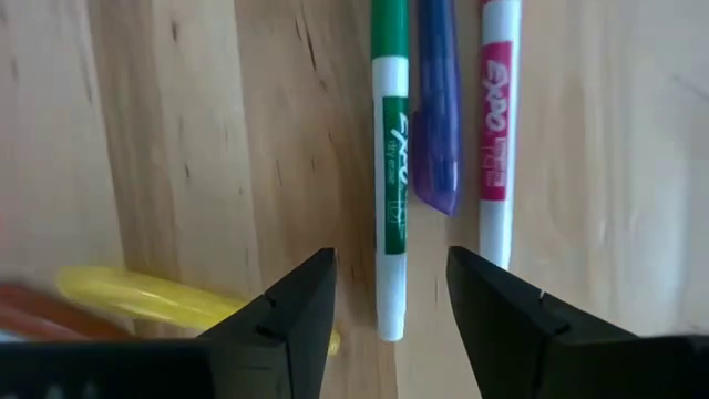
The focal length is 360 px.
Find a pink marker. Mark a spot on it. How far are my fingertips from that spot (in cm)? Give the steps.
Where the fingertips would meet: pixel (396, 261), depth ≈ 10.9 cm
Pink marker: pixel (501, 64), depth ≈ 10.8 cm
Forward = object depth - fingertip depth = 10.8 - 10.9 = -0.1 cm
Right of the fingertips ≈ 3.2 cm
Down from the fingertips ≈ -5.9 cm
Total distance = √(forward² + right² + down²) = √((-0.1)² + 3.2² + (-5.9)²) = 6.7 cm
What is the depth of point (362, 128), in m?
0.116
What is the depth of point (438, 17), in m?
0.108
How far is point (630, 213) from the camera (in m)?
0.126
